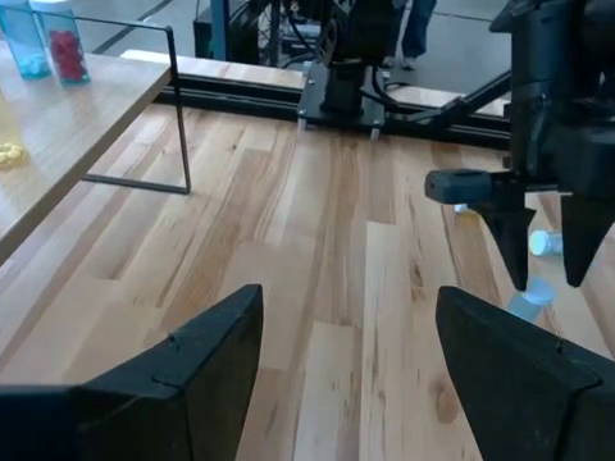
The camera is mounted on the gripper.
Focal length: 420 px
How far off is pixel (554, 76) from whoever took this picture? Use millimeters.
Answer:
267 mm
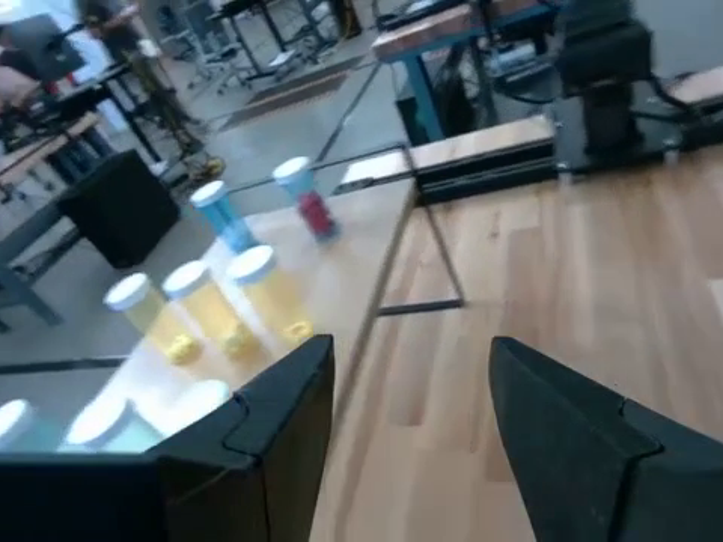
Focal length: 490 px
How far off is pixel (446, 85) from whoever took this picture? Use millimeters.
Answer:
1913 mm
